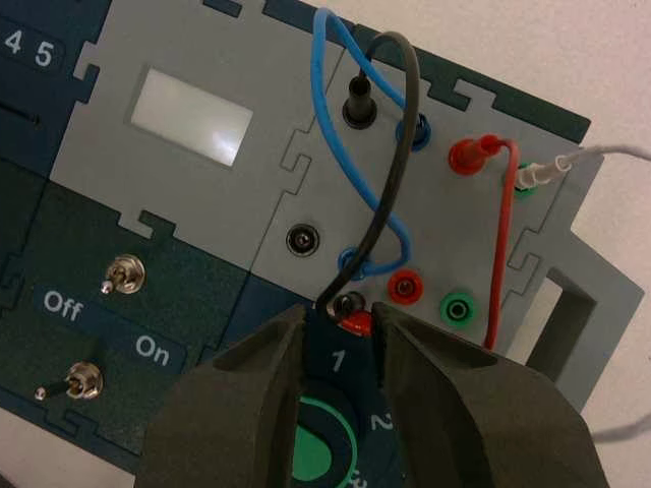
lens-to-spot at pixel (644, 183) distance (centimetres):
24.9
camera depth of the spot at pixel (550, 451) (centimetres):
7.0
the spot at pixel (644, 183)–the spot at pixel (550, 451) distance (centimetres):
24.0
